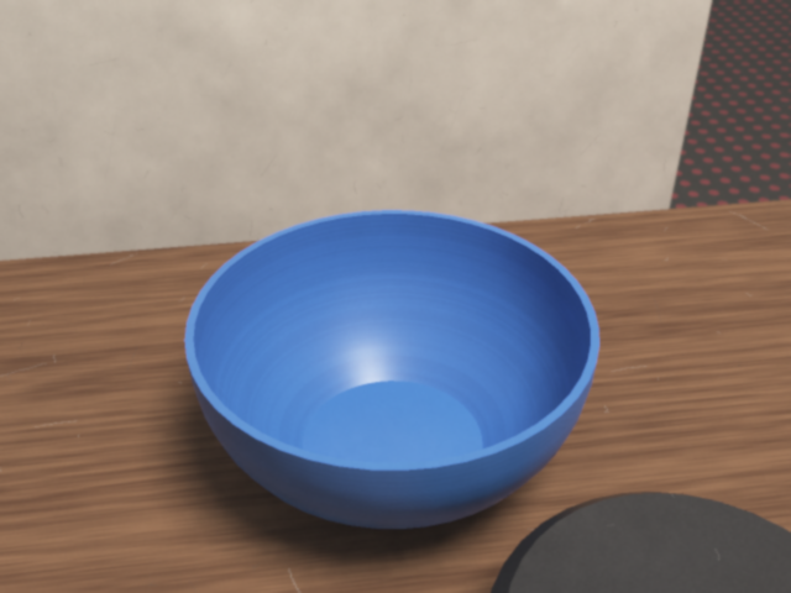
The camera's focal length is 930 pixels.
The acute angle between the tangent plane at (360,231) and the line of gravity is 3°.
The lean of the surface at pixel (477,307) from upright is 28°.
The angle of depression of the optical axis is 37°.
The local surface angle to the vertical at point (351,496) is 8°.
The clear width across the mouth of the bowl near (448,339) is 10.3cm.
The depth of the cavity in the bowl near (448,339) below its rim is 4.6cm.
